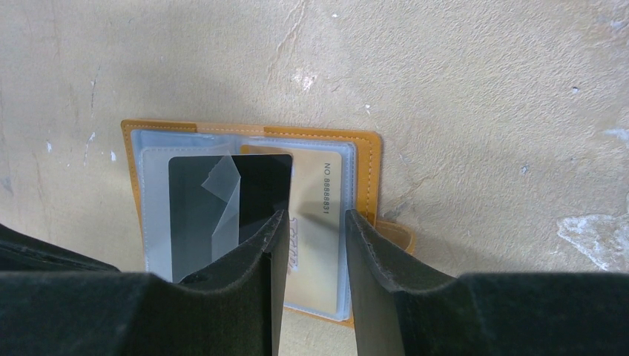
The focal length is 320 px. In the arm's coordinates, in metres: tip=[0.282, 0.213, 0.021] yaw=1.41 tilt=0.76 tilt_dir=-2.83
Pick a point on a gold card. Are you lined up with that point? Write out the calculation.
Gold card: at (315, 181)
Where the gripper would land if lowered vertically: (326, 209)
Error right in the picture ≈ -0.006 m
Error up in the picture ≈ 0.013 m
Picture right, in the arm's axes = (cos(yaw), sin(yaw)) = (cos(1.41), sin(1.41)) = (0.160, 0.987)
Picture up, in the arm's axes = (-sin(yaw), cos(yaw)) = (-0.987, 0.160)
Move = error right × picture right + error up × picture up = -0.006 × (0.160, 0.987) + 0.013 × (-0.987, 0.160) = (-0.014, -0.004) m
Target = tip + move = (0.282, 0.213) + (-0.014, -0.004) = (0.268, 0.209) m
Distance to move = √((-0.014)² + (-0.004)²) = 0.015 m
Lined up (within 0.02 m)? 0.015 < 0.02, so yes
